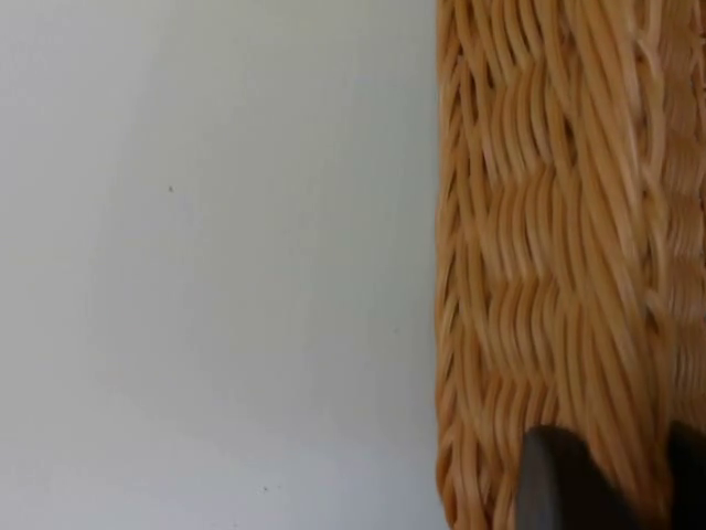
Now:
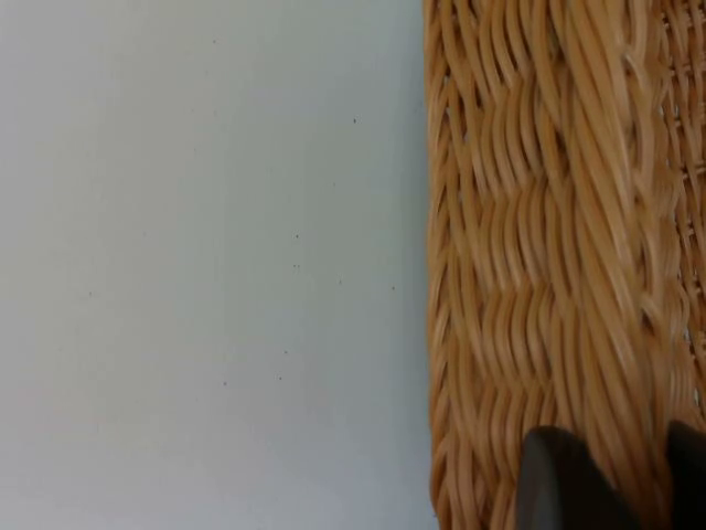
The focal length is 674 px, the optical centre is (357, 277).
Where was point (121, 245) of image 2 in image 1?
[315, 177]
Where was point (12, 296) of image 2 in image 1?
[211, 222]
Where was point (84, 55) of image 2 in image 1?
out of view
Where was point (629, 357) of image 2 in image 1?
moved
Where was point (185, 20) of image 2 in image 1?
out of view
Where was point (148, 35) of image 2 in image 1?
out of view
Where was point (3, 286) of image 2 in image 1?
[204, 212]
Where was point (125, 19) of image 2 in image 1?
out of view
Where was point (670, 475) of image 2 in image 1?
on the gripper
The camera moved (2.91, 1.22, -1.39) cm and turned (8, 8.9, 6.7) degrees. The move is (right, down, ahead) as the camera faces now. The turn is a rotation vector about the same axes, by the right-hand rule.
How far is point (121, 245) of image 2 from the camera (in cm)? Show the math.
In image 1: (315, 177)
Lens distortion: small
Corrected for the turn = (315, 177) rotated by (-8, -8.9, -6.7) degrees = (203, 282)
Shift in x = 203 - 121 = 82 px
Pixels from centre = 203 - 357 = -154 px
Depth = (focal length × move right - pixels from centre × move ahead) / shift = (674 × 2.91 - (-154) × (-1.39)) / 82 = (1961.34 - 214.06) / 82 = 1747.28 / 82 = 21.3 cm
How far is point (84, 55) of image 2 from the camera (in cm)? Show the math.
In image 1: out of view, so can't triangulate
Estimated depth ≈ 22.6 cm
